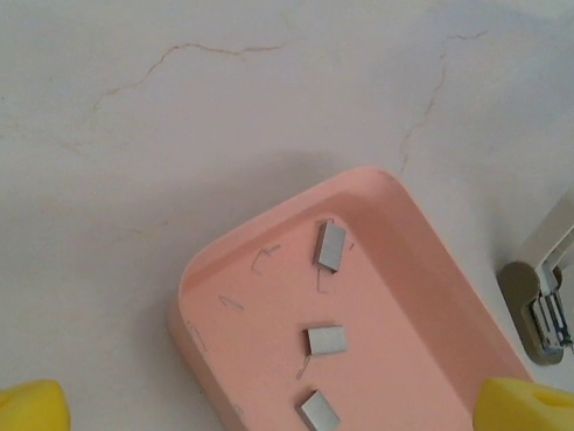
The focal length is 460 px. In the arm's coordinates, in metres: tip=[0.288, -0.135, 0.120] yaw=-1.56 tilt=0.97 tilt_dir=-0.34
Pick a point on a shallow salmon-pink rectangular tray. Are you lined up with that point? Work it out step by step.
Shallow salmon-pink rectangular tray: pixel (427, 342)
Spot straight below the gripper: (153, 423)
Error right in the picture: about 0.143 m
Error up in the picture: about 0.041 m
Picture right, in the arm's axes = (cos(yaw), sin(yaw)) = (cos(-1.56), sin(-1.56)) = (0.011, -1.000)
Picture up, in the arm's axes = (-sin(yaw), cos(yaw)) = (1.000, 0.011)
Move = error right * picture right + error up * picture up = 0.143 * (0.011, -1.000) + 0.041 * (1.000, 0.011) = (0.043, -0.143) m
New position = tip + move = (0.288, -0.135) + (0.043, -0.143) = (0.331, -0.278) m
Length of the move = sqrt(0.043^2 + (-0.143)^2) = 0.149 m
Lined up (within 0.02 m)? 0.149 >= 0.02, so no
